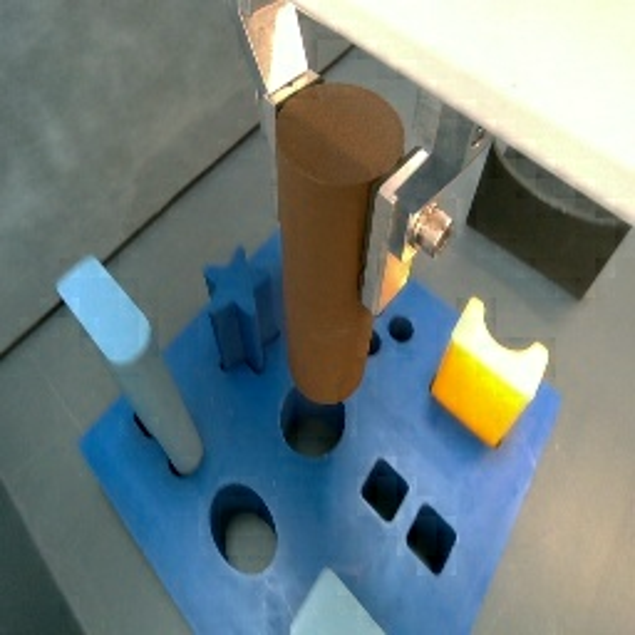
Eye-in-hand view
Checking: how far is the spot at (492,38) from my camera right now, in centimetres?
6.6
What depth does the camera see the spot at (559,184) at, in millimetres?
405
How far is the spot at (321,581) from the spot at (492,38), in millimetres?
160
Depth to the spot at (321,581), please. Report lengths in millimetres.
167
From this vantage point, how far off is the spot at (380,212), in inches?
4.6
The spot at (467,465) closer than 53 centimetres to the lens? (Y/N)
Y.
